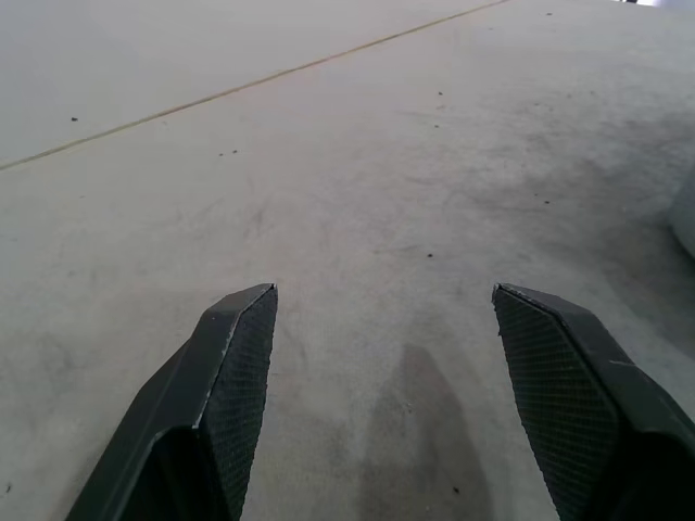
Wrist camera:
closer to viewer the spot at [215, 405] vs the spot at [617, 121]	the spot at [215, 405]
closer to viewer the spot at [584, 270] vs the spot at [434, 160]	the spot at [584, 270]
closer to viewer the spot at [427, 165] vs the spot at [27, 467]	the spot at [27, 467]
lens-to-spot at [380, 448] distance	8.8 centimeters
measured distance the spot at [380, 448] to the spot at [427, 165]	12.2 centimeters
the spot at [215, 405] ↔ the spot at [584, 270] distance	11.7 centimeters
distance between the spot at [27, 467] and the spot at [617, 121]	26.6 centimeters
